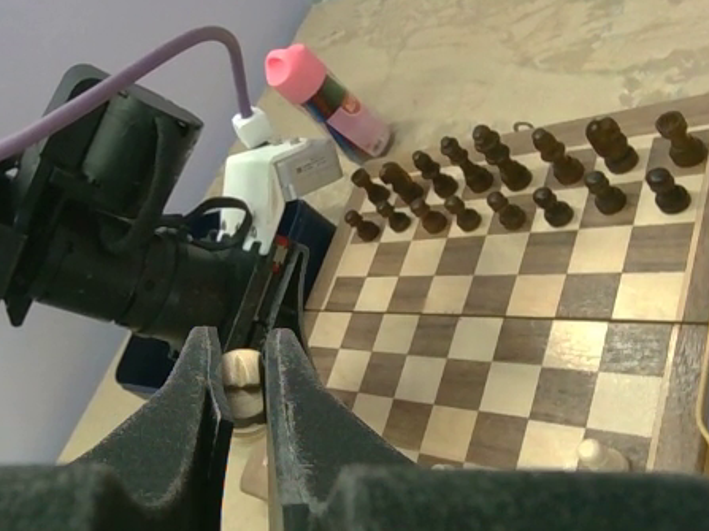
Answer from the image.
From the viewpoint of this photo, the spot at pixel (x=371, y=333) is 18.9 inches away.
Between the spot at pixel (x=662, y=362) and the spot at pixel (x=486, y=67), the greater distance from the camera belongs to the spot at pixel (x=486, y=67).
The spot at pixel (x=76, y=108) has a depth from the camera of 11.3 inches.
